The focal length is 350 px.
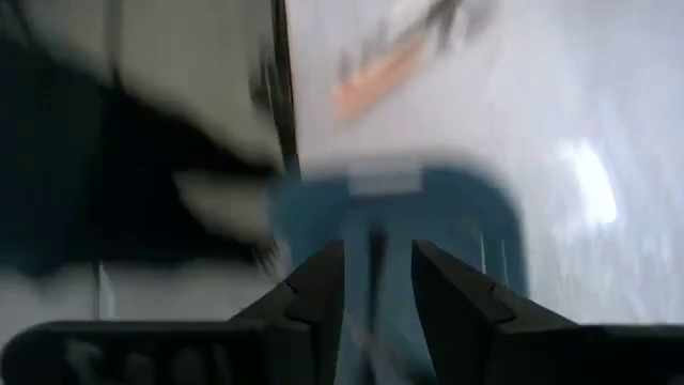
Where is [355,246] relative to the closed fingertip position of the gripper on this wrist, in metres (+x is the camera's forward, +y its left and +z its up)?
(0.247, -0.001, -0.034)

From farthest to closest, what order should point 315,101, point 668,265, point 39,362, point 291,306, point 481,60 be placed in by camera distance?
point 315,101
point 481,60
point 668,265
point 291,306
point 39,362

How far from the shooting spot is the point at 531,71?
1.078 feet

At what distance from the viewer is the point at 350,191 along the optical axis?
1.169 ft

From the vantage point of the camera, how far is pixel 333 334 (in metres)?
0.079

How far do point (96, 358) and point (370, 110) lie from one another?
37.2cm

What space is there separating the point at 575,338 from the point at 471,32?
383mm

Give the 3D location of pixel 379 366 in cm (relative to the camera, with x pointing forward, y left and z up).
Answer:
(32.8, -3.5, -16.3)

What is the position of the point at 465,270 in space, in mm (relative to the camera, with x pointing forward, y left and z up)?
(80, -28, -17)

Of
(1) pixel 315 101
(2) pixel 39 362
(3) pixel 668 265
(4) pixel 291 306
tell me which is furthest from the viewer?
(1) pixel 315 101

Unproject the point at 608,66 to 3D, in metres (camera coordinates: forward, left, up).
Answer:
(0.305, -0.238, 0.116)

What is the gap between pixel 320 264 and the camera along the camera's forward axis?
3.30 inches

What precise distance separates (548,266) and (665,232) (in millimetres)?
89

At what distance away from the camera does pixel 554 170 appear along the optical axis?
30.8 centimetres

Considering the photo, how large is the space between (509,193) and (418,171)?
0.087 meters

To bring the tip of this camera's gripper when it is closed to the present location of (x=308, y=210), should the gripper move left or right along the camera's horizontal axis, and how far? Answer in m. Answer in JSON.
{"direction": "left", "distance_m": 0.044}

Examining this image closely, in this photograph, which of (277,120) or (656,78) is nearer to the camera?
(656,78)

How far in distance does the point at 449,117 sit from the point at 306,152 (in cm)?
16.5

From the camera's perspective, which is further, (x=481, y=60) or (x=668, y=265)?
(x=481, y=60)

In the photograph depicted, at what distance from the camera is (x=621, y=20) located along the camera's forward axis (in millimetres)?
307

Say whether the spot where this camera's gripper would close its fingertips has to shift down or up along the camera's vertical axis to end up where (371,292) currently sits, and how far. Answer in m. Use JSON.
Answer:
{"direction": "down", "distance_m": 0.078}

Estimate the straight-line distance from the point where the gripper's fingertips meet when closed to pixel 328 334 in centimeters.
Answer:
4.1

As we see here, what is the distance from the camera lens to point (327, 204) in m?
0.347

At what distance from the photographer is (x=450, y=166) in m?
0.341

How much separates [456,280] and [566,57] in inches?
13.41

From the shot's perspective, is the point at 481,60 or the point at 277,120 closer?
the point at 481,60

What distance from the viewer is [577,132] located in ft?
1.005
